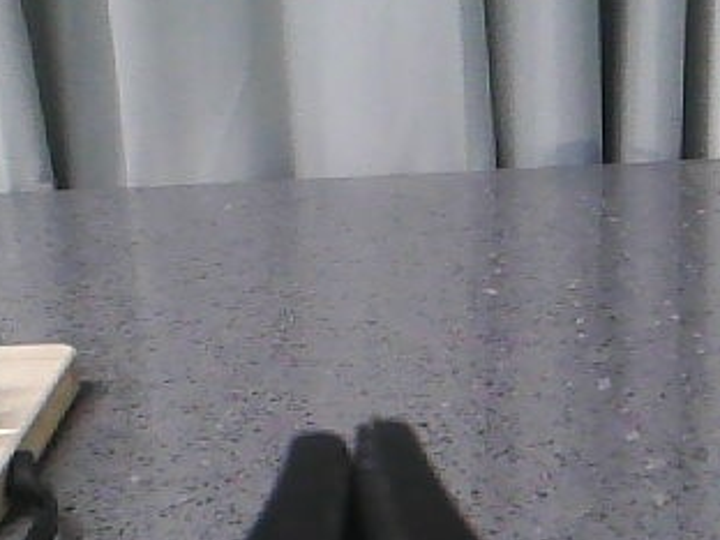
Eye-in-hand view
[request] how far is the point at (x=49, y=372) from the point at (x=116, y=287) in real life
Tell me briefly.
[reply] That's roughly 0.147m.
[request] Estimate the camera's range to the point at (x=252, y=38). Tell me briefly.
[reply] It's roughly 0.739m from the lens.
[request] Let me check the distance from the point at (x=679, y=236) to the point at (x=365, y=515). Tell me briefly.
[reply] I get 0.533m.
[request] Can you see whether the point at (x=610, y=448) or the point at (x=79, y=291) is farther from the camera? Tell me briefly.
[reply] I think the point at (x=79, y=291).
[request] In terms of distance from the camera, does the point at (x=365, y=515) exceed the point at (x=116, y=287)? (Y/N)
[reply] N
